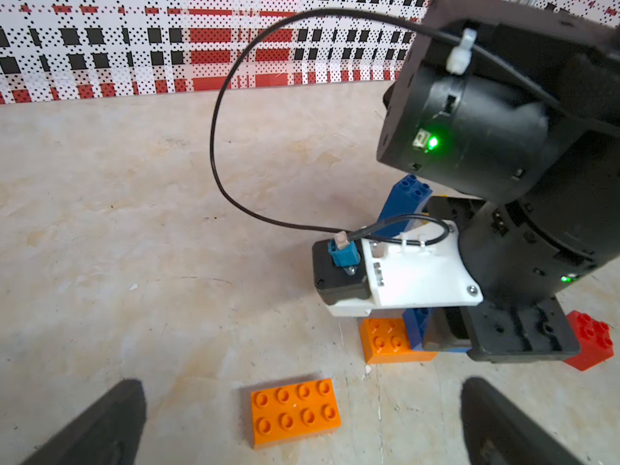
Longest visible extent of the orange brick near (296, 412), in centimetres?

I'd say 6.3 centimetres.

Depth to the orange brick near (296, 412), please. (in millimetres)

238 millimetres from the camera.

